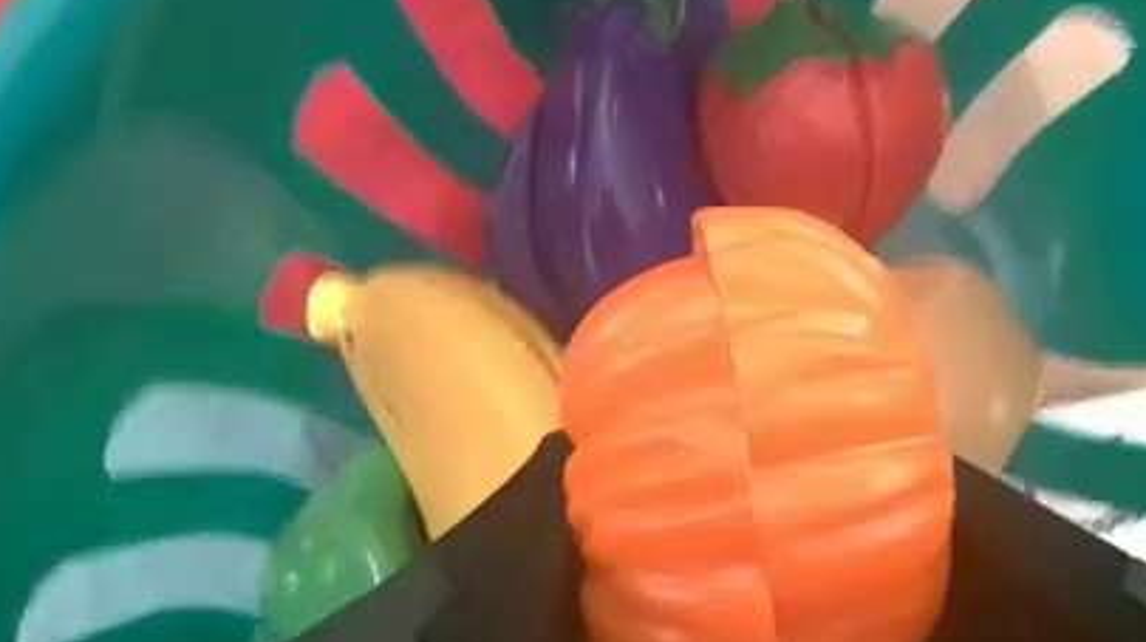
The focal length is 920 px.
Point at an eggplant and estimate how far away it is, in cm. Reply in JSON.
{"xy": [601, 193], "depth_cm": 15.8}
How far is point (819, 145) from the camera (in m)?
0.15
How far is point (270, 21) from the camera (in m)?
0.11
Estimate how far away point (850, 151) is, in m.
0.15
